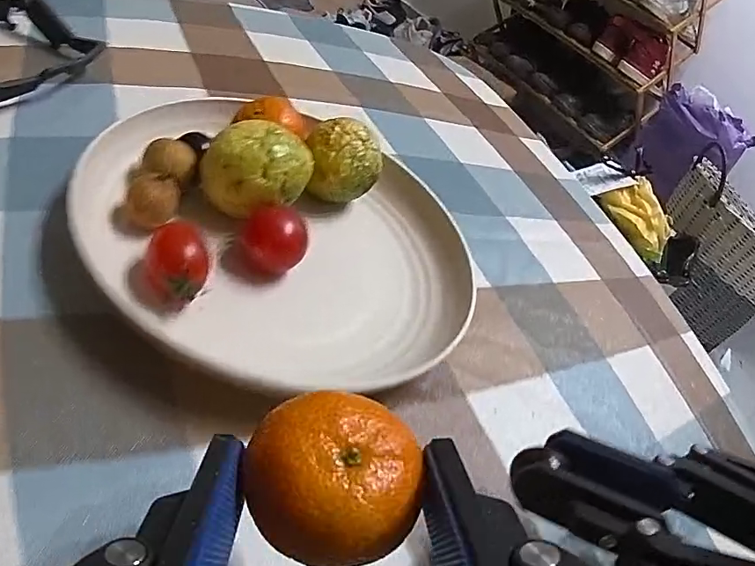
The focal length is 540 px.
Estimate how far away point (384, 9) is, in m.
2.127
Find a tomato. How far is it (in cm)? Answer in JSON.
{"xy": [275, 236], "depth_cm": 23.3}
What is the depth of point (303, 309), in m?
0.244
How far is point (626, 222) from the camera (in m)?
0.843
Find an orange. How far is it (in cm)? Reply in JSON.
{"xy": [334, 471], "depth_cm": 10.4}
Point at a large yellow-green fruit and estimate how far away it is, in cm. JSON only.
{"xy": [256, 161], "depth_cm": 23.5}
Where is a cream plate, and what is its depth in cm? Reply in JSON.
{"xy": [378, 300], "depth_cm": 26.6}
